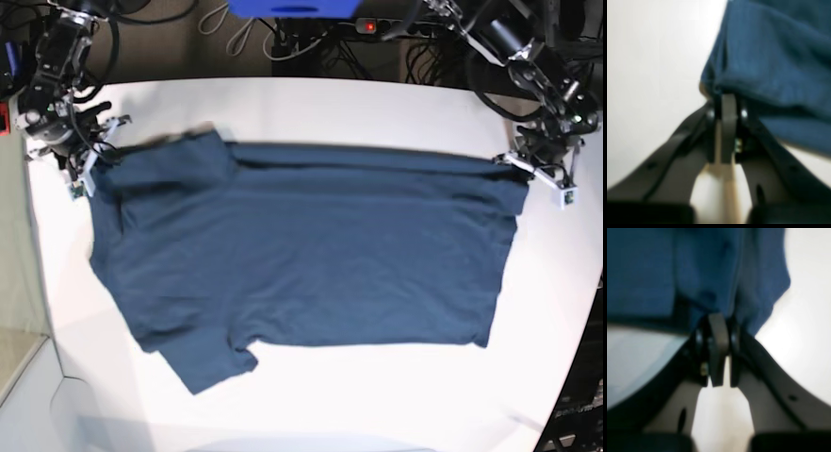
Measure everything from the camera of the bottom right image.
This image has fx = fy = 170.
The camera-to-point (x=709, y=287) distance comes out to 10.9 centimeters.
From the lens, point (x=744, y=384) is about 8.8 centimeters away.
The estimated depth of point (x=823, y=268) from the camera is 12.8 centimeters.
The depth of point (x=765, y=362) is 7.5 centimeters.
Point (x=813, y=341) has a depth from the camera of 14.0 centimeters.
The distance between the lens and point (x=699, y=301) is 11.0 centimeters.
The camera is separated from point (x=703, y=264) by 10.7 centimeters.
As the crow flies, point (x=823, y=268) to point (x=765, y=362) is 10.2 centimeters.
